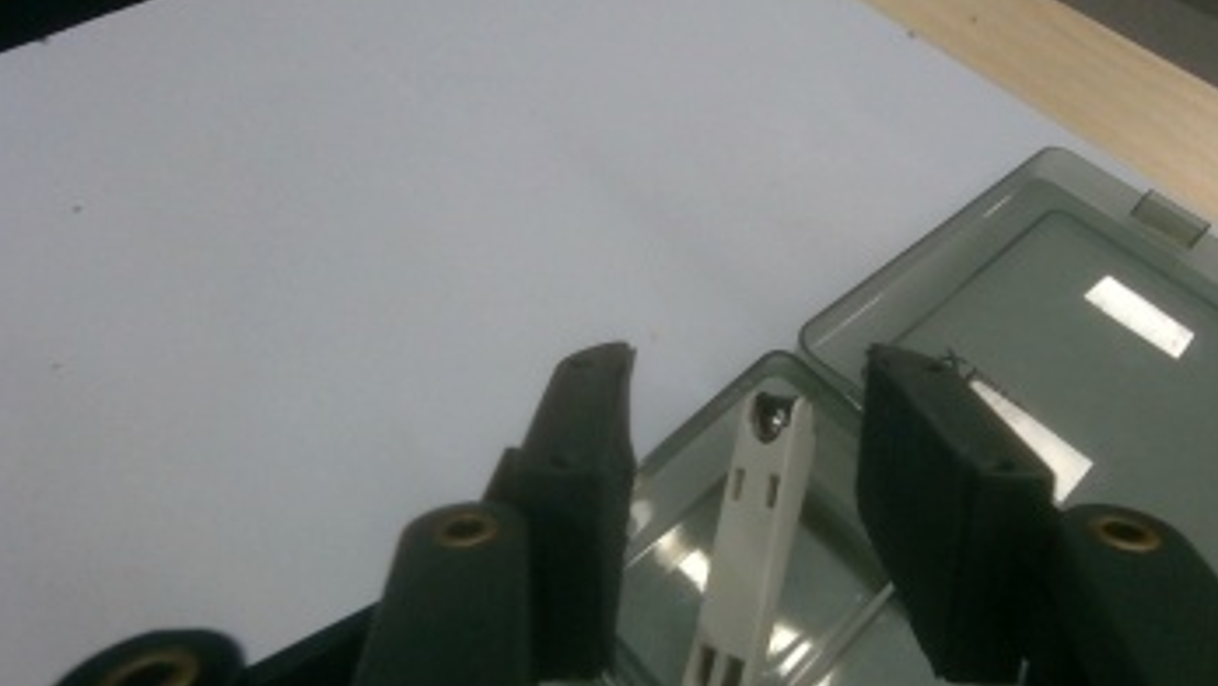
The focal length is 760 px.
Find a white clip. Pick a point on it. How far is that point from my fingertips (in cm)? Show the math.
Where the fingertips would meet: pixel (737, 397), depth: about 11.2 cm
White clip: pixel (747, 572), depth: about 15.4 cm
Forward = object depth - fingertip depth = 15.4 - 11.2 = 4.2 cm
Right of the fingertips: about 0.5 cm
Down from the fingertips: about 3.8 cm
Straight-line distance = sqrt(forward^2 + right^2 + down^2) = sqrt(4.2^2 + 0.5^2 + 3.8^2) = 5.7 cm
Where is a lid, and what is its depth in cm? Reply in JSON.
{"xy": [1128, 355], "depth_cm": 20.6}
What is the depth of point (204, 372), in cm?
20.0
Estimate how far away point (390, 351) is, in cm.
20.5
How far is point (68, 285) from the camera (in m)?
0.214
